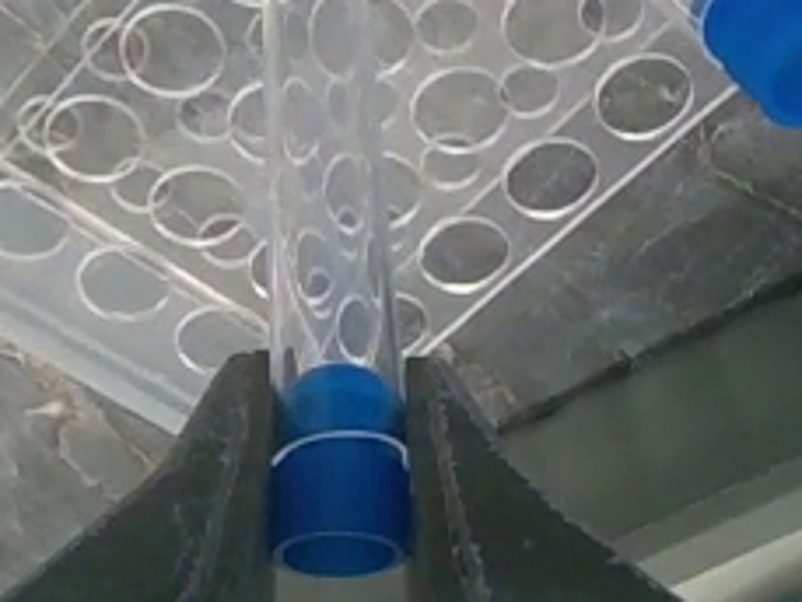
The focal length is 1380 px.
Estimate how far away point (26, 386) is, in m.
0.272
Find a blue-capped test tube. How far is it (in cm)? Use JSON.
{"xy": [341, 456], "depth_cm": 11.9}
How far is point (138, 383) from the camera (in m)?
0.267
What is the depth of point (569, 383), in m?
0.277
